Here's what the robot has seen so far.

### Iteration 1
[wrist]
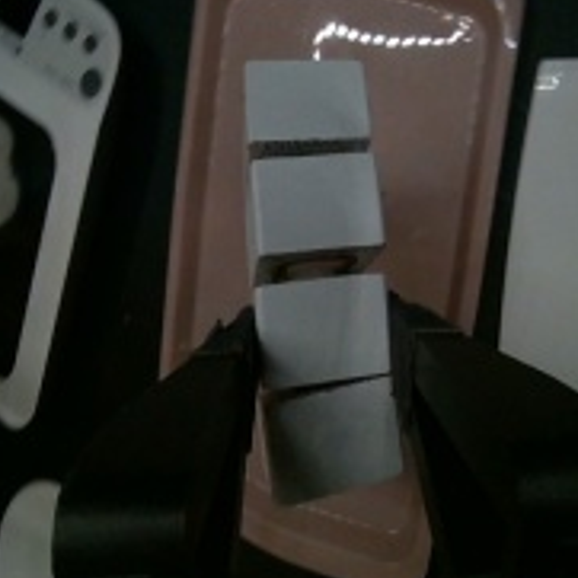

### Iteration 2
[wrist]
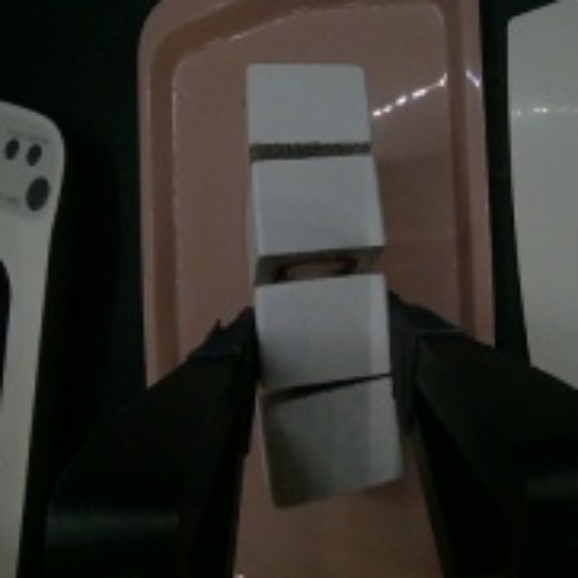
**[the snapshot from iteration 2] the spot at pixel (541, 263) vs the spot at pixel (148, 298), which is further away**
spot at pixel (148, 298)

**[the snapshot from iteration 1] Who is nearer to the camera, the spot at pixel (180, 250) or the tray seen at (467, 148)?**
tray seen at (467, 148)

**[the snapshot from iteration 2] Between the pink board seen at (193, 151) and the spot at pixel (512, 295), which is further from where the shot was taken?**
pink board seen at (193, 151)

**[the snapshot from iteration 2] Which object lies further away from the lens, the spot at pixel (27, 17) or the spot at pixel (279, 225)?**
spot at pixel (27, 17)

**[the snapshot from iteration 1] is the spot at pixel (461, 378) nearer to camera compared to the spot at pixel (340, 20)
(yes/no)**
yes

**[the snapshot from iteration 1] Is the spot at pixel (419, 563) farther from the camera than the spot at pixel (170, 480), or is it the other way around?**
spot at pixel (419, 563)

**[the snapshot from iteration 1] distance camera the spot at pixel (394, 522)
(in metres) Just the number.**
0.24

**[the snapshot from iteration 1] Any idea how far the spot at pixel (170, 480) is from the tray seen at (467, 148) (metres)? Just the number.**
0.18

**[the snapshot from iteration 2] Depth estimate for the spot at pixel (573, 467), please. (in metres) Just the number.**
0.07

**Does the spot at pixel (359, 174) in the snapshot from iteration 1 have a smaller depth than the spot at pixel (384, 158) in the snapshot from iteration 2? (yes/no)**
yes

